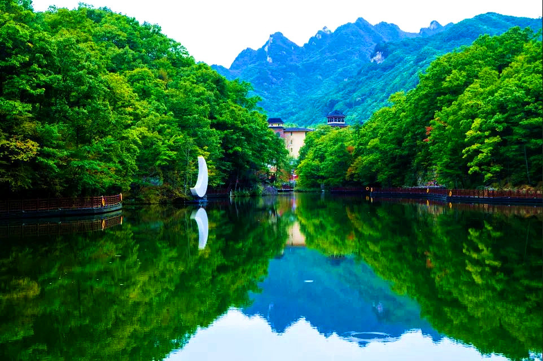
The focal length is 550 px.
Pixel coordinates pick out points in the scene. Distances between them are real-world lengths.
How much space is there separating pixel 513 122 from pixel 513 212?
13.7 metres

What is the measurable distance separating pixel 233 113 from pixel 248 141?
4635 mm

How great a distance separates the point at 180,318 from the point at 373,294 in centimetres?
405

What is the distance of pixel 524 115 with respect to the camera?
4028cm

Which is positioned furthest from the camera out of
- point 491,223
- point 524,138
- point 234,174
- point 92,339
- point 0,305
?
point 234,174

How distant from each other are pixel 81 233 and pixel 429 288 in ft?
52.1

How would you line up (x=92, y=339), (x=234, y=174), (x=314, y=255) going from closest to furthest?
(x=92, y=339)
(x=314, y=255)
(x=234, y=174)

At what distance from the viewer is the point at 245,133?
67875mm

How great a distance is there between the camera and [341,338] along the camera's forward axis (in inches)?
338

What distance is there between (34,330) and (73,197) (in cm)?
2495

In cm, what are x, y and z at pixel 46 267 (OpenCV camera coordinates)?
(-582, 224, 1415)

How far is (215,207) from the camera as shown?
145 feet

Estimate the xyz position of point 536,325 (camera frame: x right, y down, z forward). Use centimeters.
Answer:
(406, 222, 839)

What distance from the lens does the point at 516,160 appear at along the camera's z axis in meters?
43.5

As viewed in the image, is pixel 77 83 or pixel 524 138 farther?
pixel 524 138

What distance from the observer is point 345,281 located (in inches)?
500

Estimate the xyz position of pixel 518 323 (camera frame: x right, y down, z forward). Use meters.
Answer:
(3.88, 2.25, 8.59)

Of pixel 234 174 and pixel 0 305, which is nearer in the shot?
pixel 0 305

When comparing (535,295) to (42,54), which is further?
(42,54)

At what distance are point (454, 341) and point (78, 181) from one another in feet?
90.9

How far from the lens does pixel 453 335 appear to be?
838 cm

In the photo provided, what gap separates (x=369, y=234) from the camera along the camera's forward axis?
21656 mm

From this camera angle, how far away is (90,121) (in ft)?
107
